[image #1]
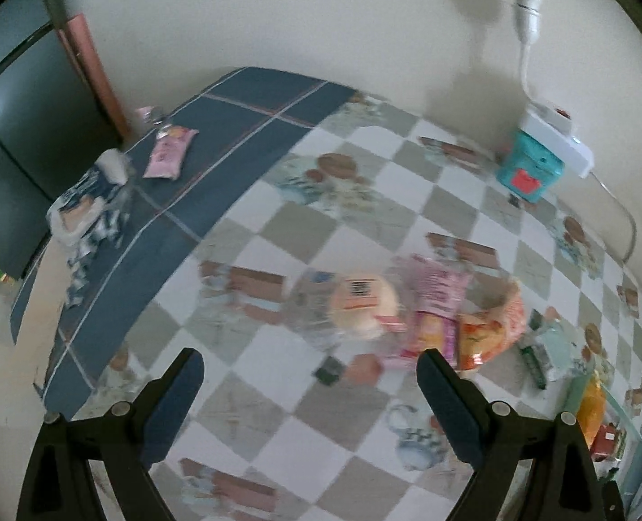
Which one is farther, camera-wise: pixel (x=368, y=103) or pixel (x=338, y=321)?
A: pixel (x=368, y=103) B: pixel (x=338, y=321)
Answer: A
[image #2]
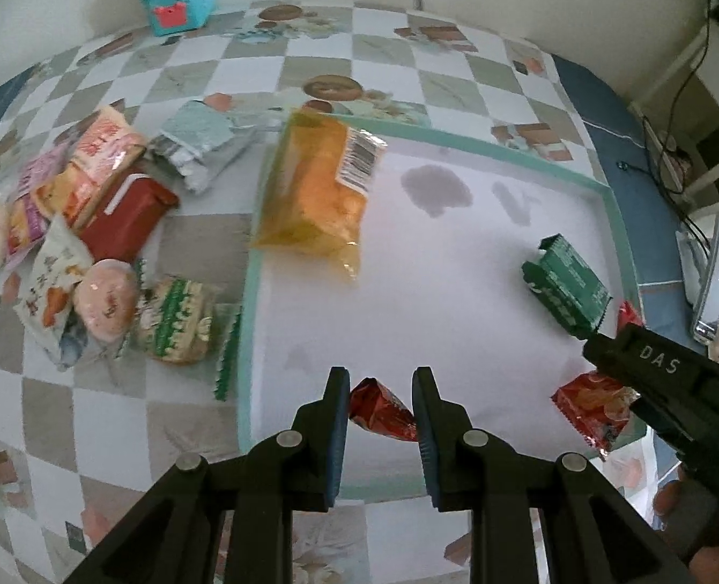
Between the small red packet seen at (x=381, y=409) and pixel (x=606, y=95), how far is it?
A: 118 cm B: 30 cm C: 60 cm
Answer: C
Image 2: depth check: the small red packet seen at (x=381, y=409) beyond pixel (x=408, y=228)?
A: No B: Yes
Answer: A
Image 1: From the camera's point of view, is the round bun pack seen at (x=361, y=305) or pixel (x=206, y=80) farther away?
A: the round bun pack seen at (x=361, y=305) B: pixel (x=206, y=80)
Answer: B
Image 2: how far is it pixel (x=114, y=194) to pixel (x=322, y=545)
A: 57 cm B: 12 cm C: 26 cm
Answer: C
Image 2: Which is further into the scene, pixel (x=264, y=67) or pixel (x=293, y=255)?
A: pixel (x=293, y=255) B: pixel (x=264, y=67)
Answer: B
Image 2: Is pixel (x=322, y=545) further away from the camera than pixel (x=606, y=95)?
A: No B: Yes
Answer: A
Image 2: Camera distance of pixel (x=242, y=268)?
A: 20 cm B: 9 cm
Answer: A
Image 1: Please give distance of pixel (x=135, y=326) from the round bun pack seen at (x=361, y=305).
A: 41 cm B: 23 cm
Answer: B
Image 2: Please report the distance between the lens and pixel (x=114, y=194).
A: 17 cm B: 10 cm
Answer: A
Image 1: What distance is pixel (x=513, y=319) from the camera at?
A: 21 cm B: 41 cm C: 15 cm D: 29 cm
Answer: A
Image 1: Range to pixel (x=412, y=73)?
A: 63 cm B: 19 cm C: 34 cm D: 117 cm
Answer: C
